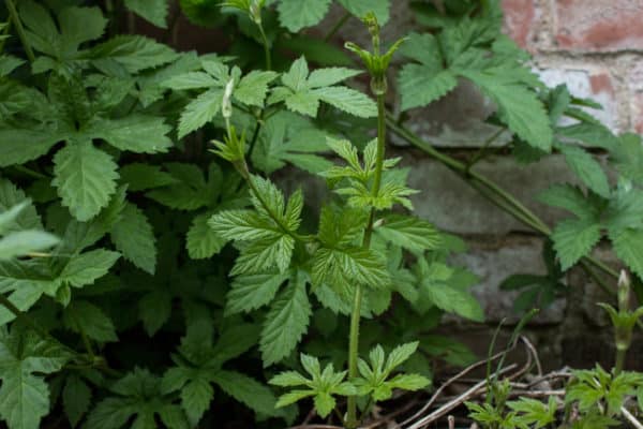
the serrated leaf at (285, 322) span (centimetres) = 7.1
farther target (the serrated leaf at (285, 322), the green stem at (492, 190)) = green stem
